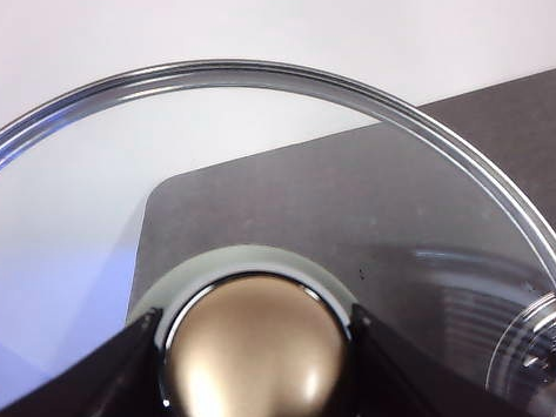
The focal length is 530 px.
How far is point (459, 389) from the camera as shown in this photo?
9.0 cm

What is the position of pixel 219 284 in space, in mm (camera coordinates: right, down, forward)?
(-12, 16, 112)

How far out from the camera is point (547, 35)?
2.448 feet

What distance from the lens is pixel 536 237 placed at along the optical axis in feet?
0.537

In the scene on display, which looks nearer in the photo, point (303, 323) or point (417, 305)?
point (303, 323)

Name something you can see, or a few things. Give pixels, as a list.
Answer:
- clear glass lid (47, 240)

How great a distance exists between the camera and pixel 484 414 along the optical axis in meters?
0.083

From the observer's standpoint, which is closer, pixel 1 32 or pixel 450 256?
pixel 450 256

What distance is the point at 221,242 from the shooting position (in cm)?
78.7

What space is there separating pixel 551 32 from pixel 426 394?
0.786 m

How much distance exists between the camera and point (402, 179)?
752 millimetres

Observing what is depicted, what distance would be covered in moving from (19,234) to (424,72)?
0.771 m

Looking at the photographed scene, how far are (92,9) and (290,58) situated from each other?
277 millimetres

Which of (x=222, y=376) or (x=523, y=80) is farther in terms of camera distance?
(x=523, y=80)

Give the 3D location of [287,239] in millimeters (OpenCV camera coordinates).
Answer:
(13, 43, 749)

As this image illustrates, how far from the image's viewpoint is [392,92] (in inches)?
31.66

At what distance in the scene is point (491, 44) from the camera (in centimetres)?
75.3

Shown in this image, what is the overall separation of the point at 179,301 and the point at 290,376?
2.8 cm
